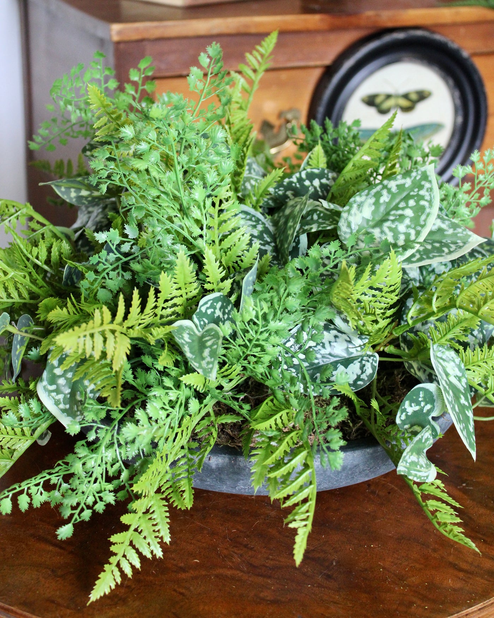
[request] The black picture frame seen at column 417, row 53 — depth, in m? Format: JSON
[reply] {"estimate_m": 1.220}
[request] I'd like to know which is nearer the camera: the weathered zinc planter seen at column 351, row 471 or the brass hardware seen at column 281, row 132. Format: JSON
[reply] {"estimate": "weathered zinc planter"}
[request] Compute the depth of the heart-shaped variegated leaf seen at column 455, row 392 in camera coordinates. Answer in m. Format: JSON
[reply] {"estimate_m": 0.681}
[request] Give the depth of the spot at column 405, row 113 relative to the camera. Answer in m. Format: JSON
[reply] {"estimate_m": 1.264}
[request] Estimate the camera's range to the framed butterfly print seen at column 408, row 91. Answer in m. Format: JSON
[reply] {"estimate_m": 1.250}
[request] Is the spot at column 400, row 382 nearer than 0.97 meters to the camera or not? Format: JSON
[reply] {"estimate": true}
